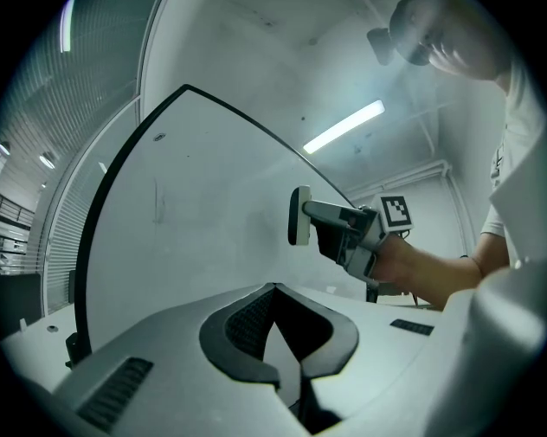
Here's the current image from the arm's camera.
Query: Which is closer to the camera if you compare the surface at (322,211) and the surface at (330,136)?
1. the surface at (330,136)
2. the surface at (322,211)
Result: 2
Query: Range to the surface at (301,210)?
1. 46 cm
2. 23 cm
Result: 2
Query: Does the camera see the surface at (278,221) at a greater distance than the surface at (192,261)?
1. Yes
2. No
Result: 1
Query: How far does the eraser at pixel (299,216) lie from the point of view of this shot?
1. 10 cm
2. 7 cm
3. 23 cm
4. 15 cm
Result: 3
Query: How far off is the surface at (204,293) from whoever took this picture?
1. 18 cm
2. 9 cm
3. 34 cm
4. 5 cm
Result: 1
Query: depth of the surface at (348,265)
1. 35 cm
2. 20 cm
3. 63 cm
4. 11 cm
Result: 2
Query: How far are the eraser at pixel (299,216) and the surface at (322,211) from each other?
1. 6 cm
2. 4 cm
Result: 2
Query: Between the surface at (301,210) and the surface at (278,221), what's the distance?
1. 2 cm
2. 10 cm
3. 4 cm
4. 6 cm
Result: 2
